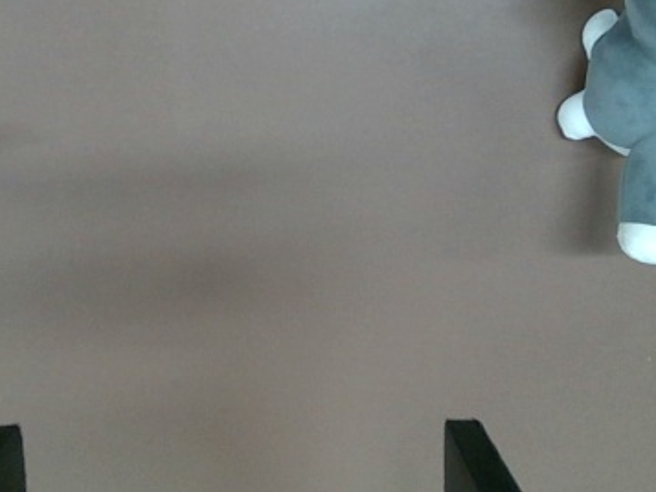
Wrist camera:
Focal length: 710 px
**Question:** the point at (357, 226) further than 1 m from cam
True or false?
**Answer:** false

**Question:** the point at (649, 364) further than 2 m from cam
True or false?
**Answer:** false

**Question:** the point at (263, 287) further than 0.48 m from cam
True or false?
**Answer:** true

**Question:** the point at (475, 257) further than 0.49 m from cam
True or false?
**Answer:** true

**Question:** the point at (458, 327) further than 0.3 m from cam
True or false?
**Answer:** true

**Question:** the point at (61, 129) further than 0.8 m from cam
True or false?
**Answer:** false

